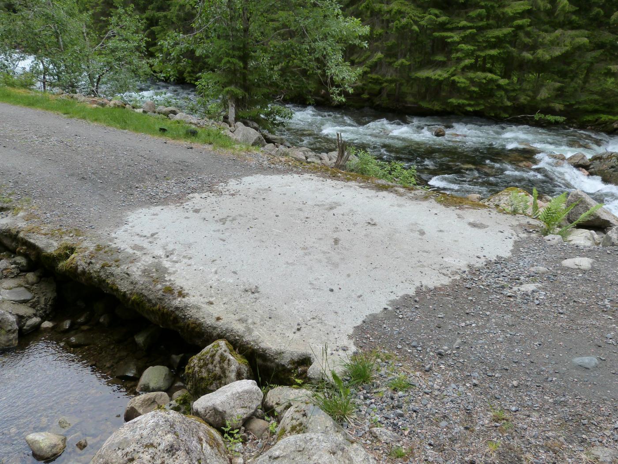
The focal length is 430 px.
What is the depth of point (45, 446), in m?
3.55
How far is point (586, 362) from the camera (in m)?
3.60
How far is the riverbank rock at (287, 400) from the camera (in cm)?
341.8
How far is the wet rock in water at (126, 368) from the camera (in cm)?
459.4
